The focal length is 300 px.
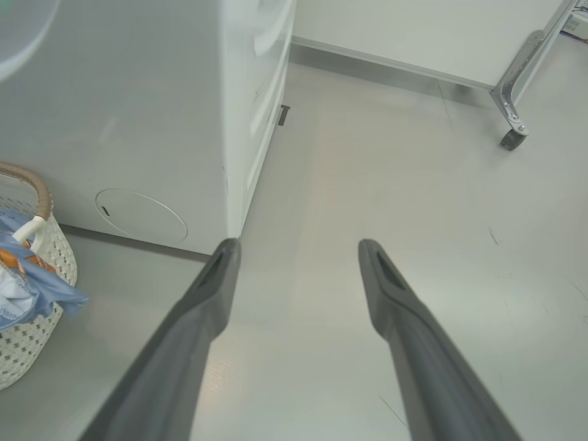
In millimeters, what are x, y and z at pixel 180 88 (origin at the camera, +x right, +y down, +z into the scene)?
(-83, -96, 224)

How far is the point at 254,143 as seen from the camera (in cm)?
42.3

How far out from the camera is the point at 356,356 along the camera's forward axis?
14.50 inches

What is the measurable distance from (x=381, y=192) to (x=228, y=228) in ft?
1.135

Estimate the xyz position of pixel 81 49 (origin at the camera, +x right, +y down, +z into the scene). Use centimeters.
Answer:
(-14.7, -11.9, 20.9)

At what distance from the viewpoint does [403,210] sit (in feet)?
1.851

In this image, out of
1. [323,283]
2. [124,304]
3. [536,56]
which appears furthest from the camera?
[536,56]

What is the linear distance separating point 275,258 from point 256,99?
8.46 inches

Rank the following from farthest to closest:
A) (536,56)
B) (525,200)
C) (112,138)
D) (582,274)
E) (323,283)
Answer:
(536,56)
(525,200)
(582,274)
(323,283)
(112,138)

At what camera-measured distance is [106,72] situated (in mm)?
220

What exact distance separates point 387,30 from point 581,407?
0.854 meters

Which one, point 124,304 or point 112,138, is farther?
point 124,304

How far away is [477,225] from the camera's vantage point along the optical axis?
0.569 metres

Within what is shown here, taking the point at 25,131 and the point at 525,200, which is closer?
the point at 25,131

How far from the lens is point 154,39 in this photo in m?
0.201

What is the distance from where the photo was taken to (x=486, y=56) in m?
0.795

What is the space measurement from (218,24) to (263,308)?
1.013 ft

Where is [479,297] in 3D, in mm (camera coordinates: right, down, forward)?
(287, 119, 460)

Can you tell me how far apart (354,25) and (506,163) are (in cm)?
50.8

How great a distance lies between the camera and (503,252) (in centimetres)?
53.4

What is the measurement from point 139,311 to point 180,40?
302 millimetres

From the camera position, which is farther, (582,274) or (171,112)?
(582,274)

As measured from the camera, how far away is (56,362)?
30.6 cm
